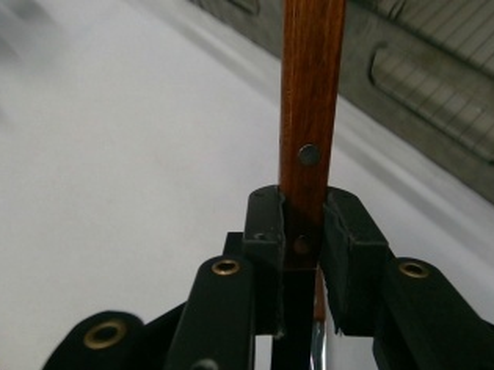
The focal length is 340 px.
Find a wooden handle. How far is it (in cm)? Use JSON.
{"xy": [314, 18], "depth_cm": 7.5}
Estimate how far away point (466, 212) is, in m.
0.192
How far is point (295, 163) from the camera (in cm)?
8.7
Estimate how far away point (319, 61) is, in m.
0.078
